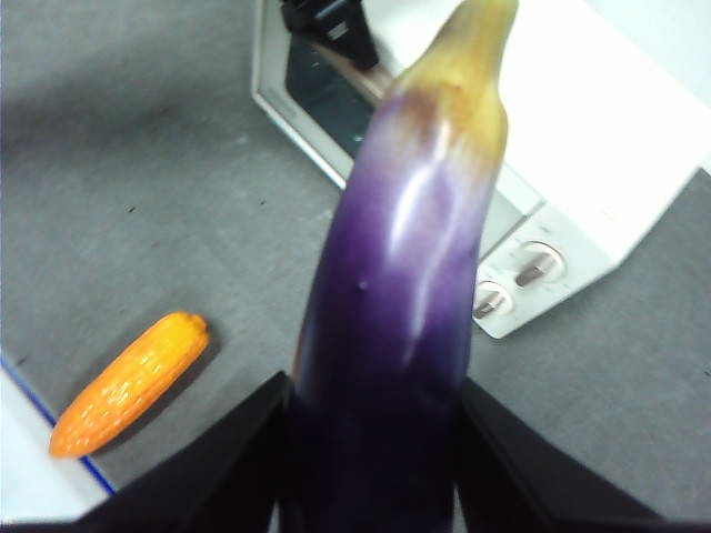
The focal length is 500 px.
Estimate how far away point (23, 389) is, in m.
0.390
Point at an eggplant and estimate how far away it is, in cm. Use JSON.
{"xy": [407, 278], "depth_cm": 8.7}
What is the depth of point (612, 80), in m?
0.409
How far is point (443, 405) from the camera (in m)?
0.092
